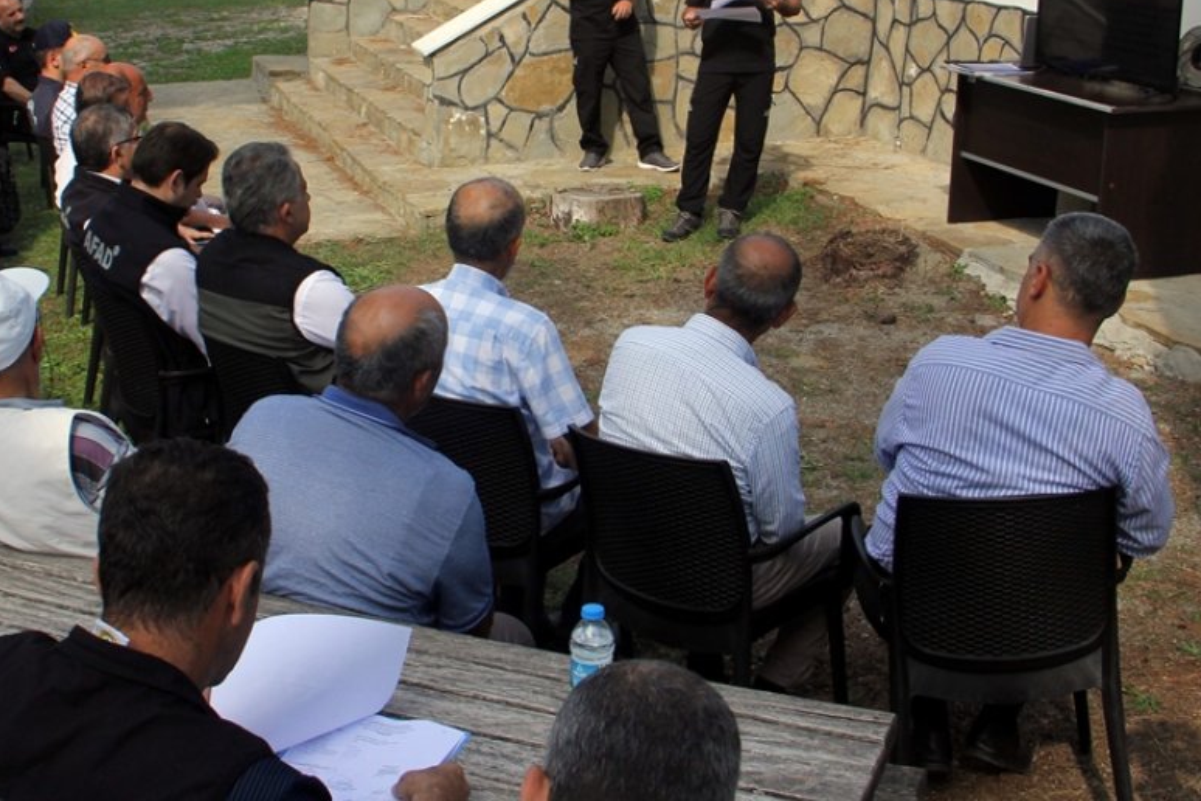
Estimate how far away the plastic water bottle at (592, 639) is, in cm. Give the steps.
Edges: (591, 602), (592, 675)
Physical span ≈ 13.3 cm
Apparent span = sqrt((592 - 591)^2 + (675 - 602)^2) = 73 px
Focal length ≈ 1560 px
Depth = focal length * physical span / apparent span = 1560 * 13.3 / 73 = 284.2 cm
